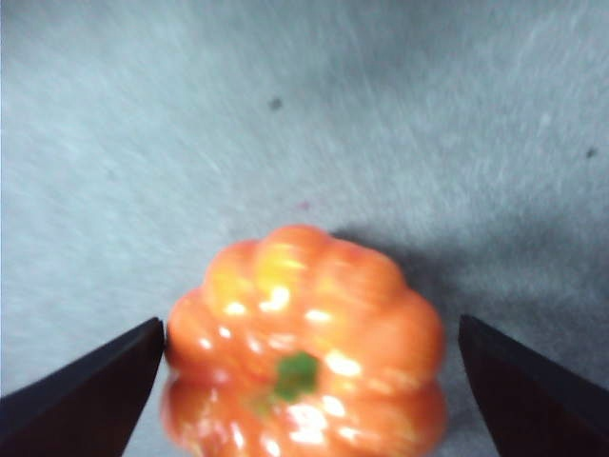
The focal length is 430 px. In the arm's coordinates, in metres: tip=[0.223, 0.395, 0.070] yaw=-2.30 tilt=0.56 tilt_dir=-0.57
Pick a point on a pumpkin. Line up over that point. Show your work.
Pumpkin: at (304, 294)
Going straight down, the gripper lands at: (315, 330)
Offset right in the picture ~ -0.001 m
Offset up in the picture ~ 0.010 m
Picture right, in the arm's axes = (cos(yaw), sin(yaw)) = (cos(-2.30), sin(-2.30)) = (-0.666, -0.746)
Picture up, in the arm's axes = (-sin(yaw), cos(yaw)) = (0.746, -0.666)
Move = offset right * picture right + offset up * picture up = -0.001 * (-0.666, -0.746) + 0.010 * (0.746, -0.666) = (0.008, -0.006) m
Goal = tip + move = (0.223, 0.395) + (0.008, -0.006) = (0.231, 0.389) m
Distance to move = sqrt(0.008**2 + (-0.006)**2) = 0.010 m
Lined up before moving (within 0.02 m)? 0.010 < 0.02, so yes
